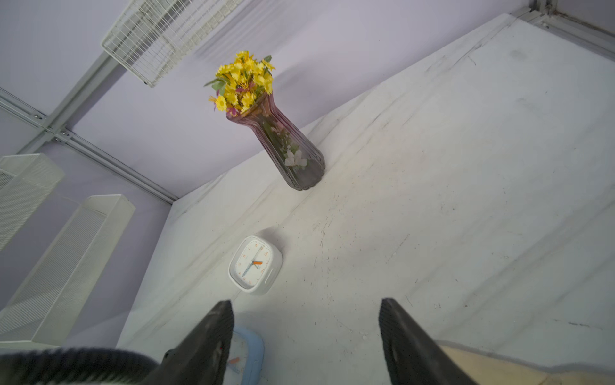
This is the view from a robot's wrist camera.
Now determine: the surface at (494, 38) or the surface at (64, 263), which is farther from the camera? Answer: surface at (64, 263)
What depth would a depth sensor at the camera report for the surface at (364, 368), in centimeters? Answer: 27.0
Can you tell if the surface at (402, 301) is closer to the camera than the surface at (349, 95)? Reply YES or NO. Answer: YES
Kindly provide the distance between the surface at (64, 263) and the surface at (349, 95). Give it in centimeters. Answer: 84.8
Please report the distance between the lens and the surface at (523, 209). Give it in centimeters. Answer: 26.9
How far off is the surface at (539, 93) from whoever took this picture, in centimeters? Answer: 33.2
